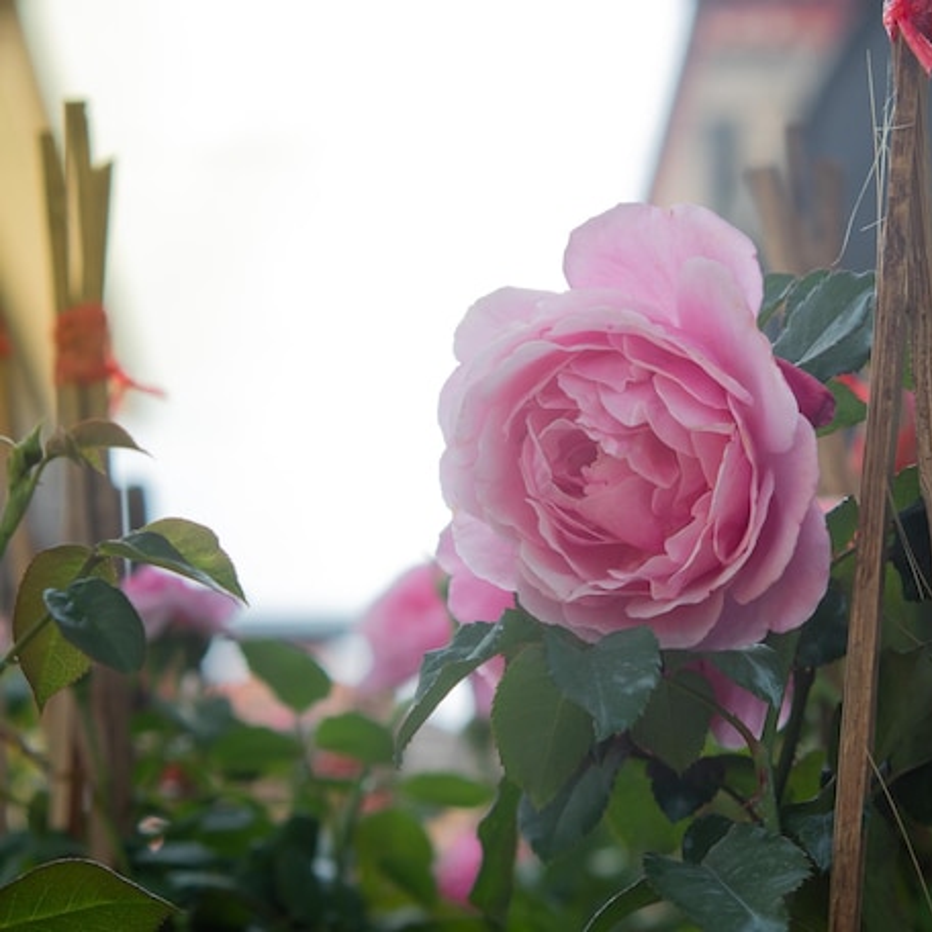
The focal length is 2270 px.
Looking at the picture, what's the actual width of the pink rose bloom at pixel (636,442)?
8.8 centimetres.

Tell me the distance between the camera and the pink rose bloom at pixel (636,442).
54.8 centimetres.

